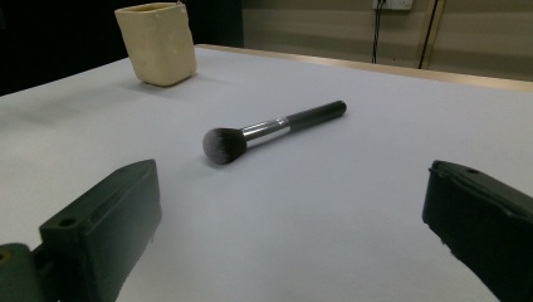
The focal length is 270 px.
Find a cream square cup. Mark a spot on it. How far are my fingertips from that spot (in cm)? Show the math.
Where the fingertips would meet: pixel (287, 166), depth ≈ 11.2 cm
Cream square cup: pixel (157, 42), depth ≈ 38.5 cm
Ahead = object depth - fingertip depth = 38.5 - 11.2 = 27.3 cm
Right of the fingertips ≈ -16.2 cm
Down from the fingertips ≈ -16.0 cm
Distance = √(ahead² + right² + down²) = √(27.3² + (-16.2)² + (-16.0)²) = 35.5 cm
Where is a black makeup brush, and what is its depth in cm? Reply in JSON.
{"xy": [270, 131], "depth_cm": 27.4}
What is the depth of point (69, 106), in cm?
39.4
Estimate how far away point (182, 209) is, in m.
0.212
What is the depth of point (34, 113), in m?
0.382
